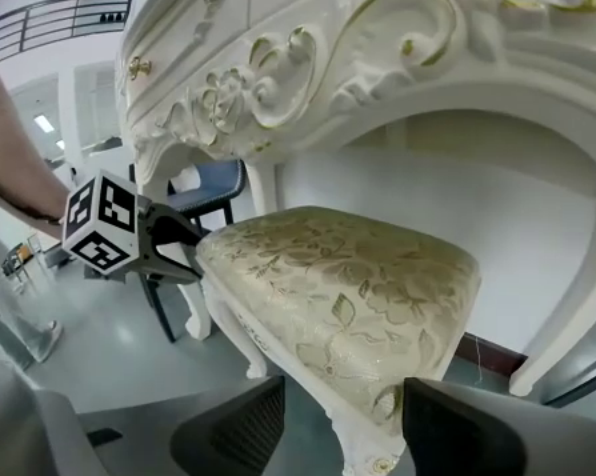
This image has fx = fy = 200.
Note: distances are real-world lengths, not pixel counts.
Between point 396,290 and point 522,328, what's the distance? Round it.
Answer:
Roughly 54 cm.
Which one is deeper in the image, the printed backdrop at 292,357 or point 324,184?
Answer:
I can't see the printed backdrop here.
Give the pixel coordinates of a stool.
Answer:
347,279
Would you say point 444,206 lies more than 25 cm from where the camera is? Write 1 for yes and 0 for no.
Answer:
1
